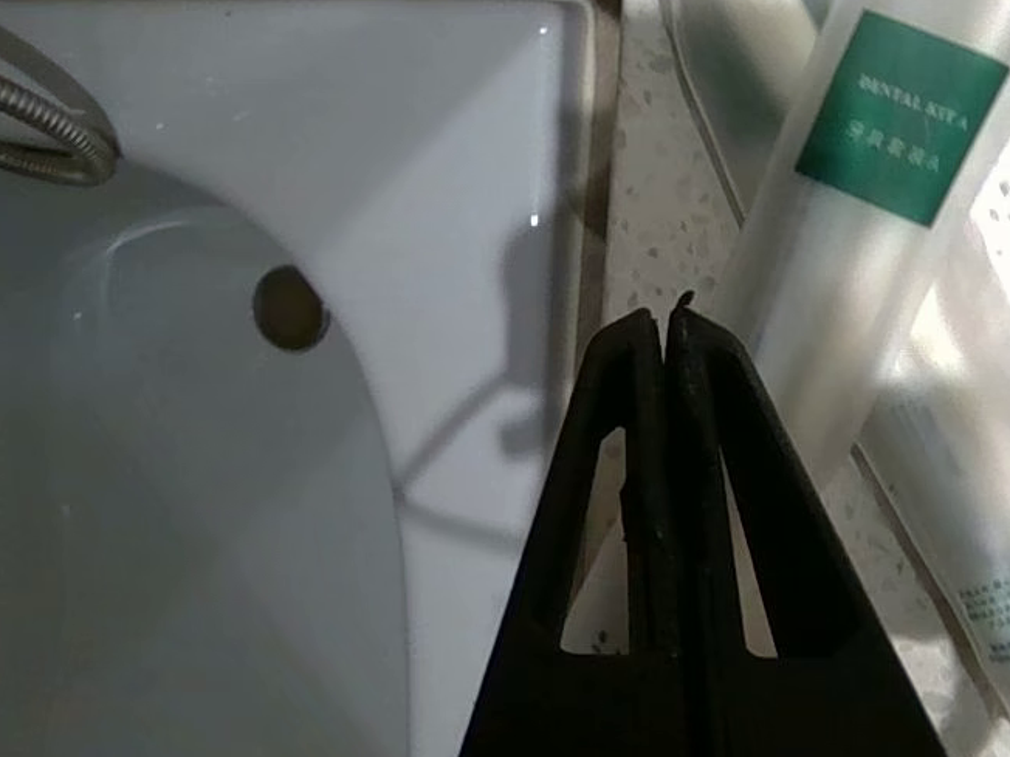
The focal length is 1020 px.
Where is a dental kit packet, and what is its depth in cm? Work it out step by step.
Position in the image: (902, 118)
Edges: (814, 45), (1001, 149)
Apparent size = sqrt((1001 - 814)^2 + (149 - 45)^2) = 214 px
Actual size: about 3.7 cm
Distance from the camera = focal length * actual size / apparent size = 1020 * 3.7 / 214 = 17.6 cm
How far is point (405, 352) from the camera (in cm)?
50.0
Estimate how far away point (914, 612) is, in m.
0.21
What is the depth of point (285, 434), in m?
1.04
